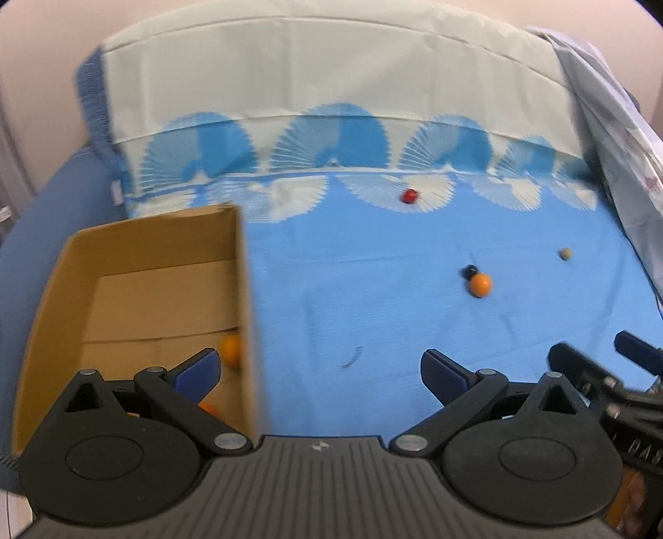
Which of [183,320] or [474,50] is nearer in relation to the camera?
[183,320]

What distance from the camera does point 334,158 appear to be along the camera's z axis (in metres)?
0.651

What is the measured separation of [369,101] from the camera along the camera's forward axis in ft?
1.901

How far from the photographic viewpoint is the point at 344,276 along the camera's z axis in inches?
19.33

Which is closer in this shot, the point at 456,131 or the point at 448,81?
the point at 448,81

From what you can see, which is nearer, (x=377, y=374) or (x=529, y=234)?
(x=377, y=374)

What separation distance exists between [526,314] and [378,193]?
1.263 feet

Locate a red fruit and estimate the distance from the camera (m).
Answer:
(410, 196), 0.604 m

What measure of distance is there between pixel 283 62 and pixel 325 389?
0.587 metres

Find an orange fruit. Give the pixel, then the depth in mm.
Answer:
(231,350), 340 mm

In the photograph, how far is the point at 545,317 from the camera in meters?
0.432

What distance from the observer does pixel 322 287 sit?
1.567 ft

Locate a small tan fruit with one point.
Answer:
(565,254)

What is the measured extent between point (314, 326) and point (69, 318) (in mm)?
367

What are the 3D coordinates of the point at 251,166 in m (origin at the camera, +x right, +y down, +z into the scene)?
(-0.154, -0.239, 0.624)

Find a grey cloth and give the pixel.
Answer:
(613, 125)

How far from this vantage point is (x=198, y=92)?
50.3cm

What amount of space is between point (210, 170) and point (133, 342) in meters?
0.405

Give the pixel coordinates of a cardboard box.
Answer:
(137, 249)

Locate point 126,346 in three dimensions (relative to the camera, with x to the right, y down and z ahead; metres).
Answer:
(-0.274, 0.097, 0.360)

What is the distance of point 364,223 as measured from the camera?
57.2cm

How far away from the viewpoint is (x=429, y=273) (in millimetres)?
497

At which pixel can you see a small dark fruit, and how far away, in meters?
(469,272), 0.483 meters
